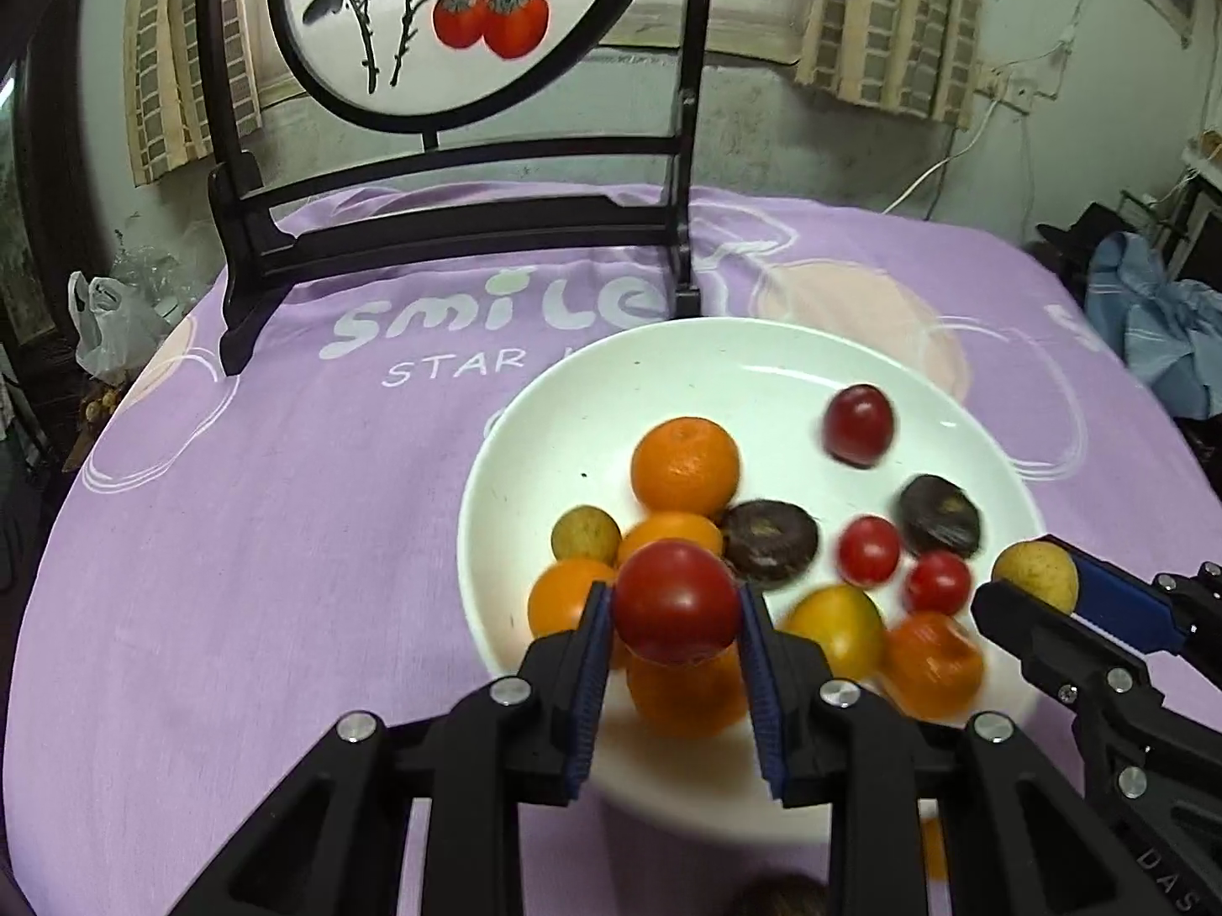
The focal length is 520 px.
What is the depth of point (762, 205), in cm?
43.9
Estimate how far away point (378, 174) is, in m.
0.267
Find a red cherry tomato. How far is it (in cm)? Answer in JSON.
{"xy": [674, 596], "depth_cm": 10.6}
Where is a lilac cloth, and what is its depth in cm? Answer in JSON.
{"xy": [250, 573], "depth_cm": 17.8}
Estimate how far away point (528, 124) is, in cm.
75.8
